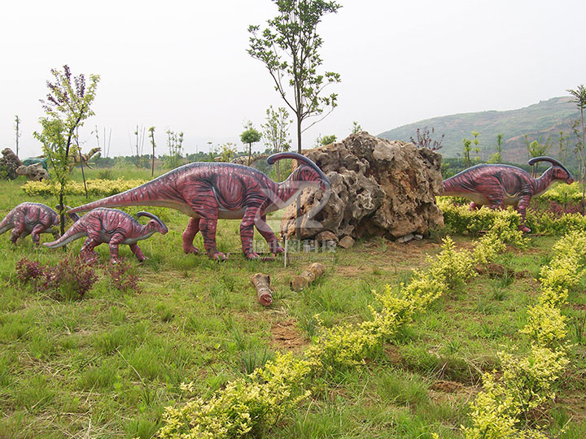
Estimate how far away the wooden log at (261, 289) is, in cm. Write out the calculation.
Edges: (257, 273), (270, 305)
Real size ≈ 38.8 cm
Size in the image = √((270 − 257)² + (305 − 273)²) = 35 px
Focal length ≈ 380 px
Distance from the camera = focal length × real size ÷ size in the image = 380 × 38.8 ÷ 35 = 421.3 cm
